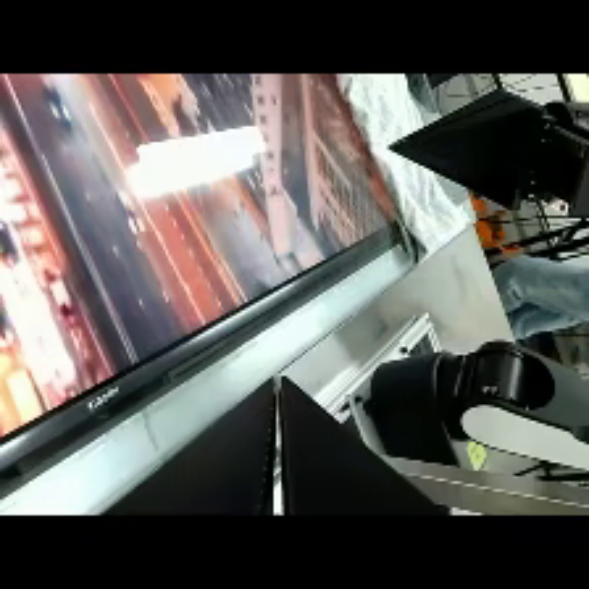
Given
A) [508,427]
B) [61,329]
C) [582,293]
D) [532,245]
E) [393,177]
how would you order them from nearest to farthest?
[61,329], [508,427], [393,177], [582,293], [532,245]

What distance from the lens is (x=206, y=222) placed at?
533 mm

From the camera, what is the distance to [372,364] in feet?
2.17

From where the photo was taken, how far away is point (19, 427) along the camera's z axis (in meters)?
0.36

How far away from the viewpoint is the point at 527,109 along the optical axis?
16.02 inches

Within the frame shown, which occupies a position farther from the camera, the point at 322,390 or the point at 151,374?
the point at 322,390

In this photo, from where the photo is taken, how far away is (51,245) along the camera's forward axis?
1.331ft

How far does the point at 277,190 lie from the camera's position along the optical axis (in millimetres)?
629

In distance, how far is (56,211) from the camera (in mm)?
415

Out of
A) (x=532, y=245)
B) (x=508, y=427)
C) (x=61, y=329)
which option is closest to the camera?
(x=61, y=329)

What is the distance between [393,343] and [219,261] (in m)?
0.27

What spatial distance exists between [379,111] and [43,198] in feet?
1.73

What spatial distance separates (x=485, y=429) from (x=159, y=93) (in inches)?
15.81

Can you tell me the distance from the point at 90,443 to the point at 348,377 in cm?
31.1

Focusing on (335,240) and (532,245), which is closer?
(335,240)

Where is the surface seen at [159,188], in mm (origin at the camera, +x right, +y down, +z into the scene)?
(-91, -92, 496)

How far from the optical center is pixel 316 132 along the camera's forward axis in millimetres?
716

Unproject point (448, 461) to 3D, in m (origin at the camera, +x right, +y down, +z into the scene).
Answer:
(0.163, 0.148, 0.594)

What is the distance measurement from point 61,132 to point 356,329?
0.38m

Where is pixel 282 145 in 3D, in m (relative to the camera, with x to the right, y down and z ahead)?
(0.008, -0.165, 0.654)

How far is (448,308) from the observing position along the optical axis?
90.1 centimetres

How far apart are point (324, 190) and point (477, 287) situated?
42.6 centimetres

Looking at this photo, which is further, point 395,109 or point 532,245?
point 532,245
